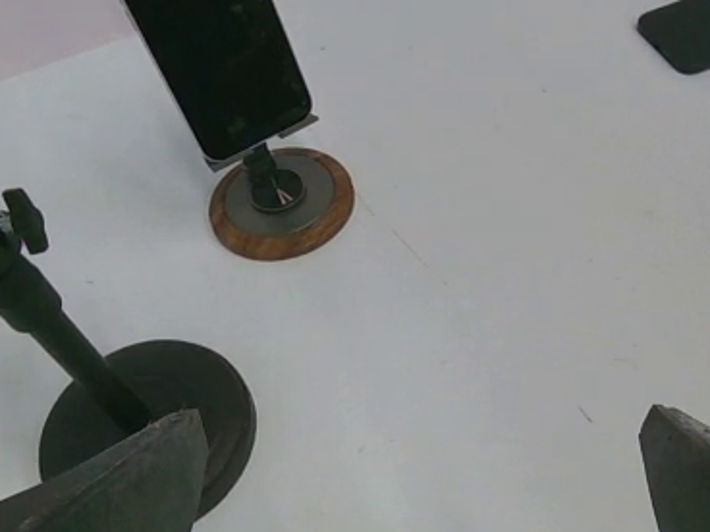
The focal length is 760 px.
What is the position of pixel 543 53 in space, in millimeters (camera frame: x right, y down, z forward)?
(138, -154, 555)

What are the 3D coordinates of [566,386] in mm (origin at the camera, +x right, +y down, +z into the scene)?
(111, 63, 383)

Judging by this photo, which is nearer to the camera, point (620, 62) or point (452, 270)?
point (452, 270)

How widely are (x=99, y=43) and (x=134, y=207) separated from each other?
0.191 m

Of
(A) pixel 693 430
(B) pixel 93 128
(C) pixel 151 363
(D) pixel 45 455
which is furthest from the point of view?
(B) pixel 93 128

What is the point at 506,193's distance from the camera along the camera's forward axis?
1.559ft

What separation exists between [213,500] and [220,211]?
0.193 metres

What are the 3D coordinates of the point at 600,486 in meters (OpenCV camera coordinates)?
(0.119, 0.107, 0.346)

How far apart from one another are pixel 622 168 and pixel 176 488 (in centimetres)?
40.8

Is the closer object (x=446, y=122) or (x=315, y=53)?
(x=446, y=122)

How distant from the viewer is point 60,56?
638 millimetres

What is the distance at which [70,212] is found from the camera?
0.527 metres

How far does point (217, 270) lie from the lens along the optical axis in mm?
474

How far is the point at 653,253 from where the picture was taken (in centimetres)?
42.7

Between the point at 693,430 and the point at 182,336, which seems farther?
the point at 182,336

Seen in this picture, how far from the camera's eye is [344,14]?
62.1 centimetres

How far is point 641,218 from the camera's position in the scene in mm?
445

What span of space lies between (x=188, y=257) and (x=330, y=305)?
0.337 ft

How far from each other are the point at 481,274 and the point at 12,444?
0.903ft

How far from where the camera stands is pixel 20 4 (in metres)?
0.601

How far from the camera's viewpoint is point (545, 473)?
1.167ft

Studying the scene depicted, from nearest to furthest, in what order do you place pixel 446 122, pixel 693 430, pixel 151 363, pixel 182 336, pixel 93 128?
pixel 693 430 → pixel 151 363 → pixel 182 336 → pixel 446 122 → pixel 93 128

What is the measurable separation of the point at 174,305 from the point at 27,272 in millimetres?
167
